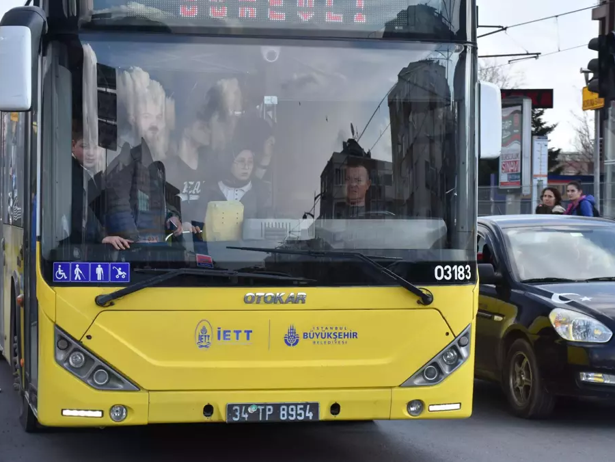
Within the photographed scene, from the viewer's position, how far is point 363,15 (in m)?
6.36

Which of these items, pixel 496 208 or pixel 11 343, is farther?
pixel 496 208

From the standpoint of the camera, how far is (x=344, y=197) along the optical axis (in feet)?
20.6

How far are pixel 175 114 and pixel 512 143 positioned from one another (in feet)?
102

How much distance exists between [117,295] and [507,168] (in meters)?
29.1

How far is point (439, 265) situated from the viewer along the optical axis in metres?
6.42

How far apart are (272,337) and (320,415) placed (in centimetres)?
49

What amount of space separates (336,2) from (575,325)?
10.8 ft

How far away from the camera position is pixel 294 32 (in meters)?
6.31

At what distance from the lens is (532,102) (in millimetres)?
44767

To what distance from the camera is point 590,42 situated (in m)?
14.5

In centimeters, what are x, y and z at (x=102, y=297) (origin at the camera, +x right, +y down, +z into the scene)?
(-104, 34, 605)

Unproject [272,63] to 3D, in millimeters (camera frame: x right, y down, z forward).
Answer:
(-185, -878, 6266)

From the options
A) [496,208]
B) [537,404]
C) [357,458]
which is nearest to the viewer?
[357,458]

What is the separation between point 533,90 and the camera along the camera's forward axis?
144 ft

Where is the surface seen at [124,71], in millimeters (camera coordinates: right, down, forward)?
(-945, -820, 6131)

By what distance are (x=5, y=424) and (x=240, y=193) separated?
10.7 feet

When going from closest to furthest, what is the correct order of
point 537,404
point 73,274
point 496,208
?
point 73,274 < point 537,404 < point 496,208

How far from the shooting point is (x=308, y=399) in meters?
6.33

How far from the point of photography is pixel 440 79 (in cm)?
645

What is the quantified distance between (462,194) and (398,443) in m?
2.10

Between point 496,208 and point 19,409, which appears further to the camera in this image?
point 496,208

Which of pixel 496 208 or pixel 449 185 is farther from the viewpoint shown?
pixel 496 208
